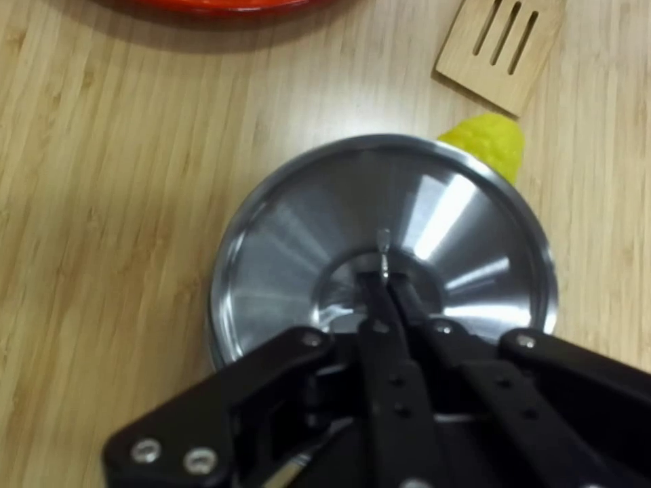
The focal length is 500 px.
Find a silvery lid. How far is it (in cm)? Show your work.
Position in the image: (298, 251)
Opposite edges: (216, 258), (541, 228)
Size in pixels = sqrt((541 - 216)**2 + (258 - 228)**2) = 326 px
Actual size ~ 11.1 cm
Distance from the camera = focal length * actual size / size in pixels = 500 * 11.1 / 326 = 17.0 cm
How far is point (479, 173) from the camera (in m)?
0.171
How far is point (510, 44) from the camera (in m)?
0.294
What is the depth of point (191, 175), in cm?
25.3
